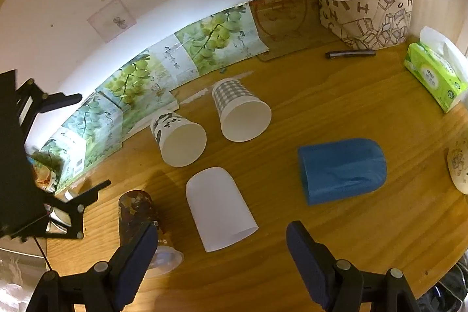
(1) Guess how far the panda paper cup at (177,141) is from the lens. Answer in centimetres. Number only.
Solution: 27.9
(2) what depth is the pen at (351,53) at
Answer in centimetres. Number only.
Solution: 27.9
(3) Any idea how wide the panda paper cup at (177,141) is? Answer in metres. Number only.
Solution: 0.069
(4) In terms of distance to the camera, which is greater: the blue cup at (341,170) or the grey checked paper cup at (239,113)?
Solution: grey checked paper cup
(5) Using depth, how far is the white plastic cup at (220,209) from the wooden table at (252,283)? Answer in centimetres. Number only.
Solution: 10.8
